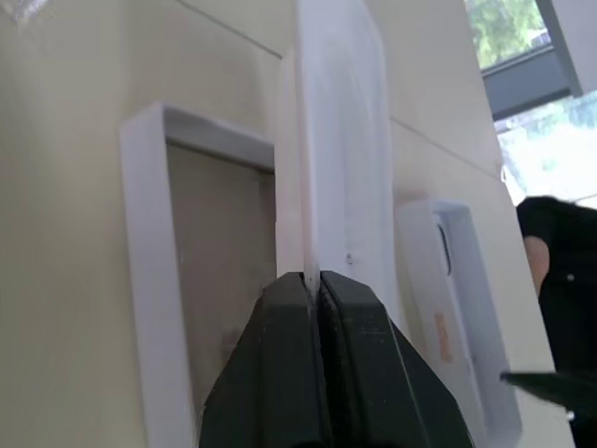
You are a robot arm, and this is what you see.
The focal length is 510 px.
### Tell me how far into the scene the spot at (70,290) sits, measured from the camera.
roughly 13.2 centimeters

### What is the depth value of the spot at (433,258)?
roughly 33.6 centimeters

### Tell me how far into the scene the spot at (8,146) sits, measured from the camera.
roughly 12.7 centimeters

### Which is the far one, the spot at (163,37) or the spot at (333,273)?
the spot at (163,37)

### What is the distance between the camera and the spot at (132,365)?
roughly 14.2 centimeters

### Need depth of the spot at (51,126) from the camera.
roughly 14.0 centimeters

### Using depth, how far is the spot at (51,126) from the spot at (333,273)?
roughly 9.7 centimeters

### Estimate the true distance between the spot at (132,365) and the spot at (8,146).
roughly 7.0 centimeters

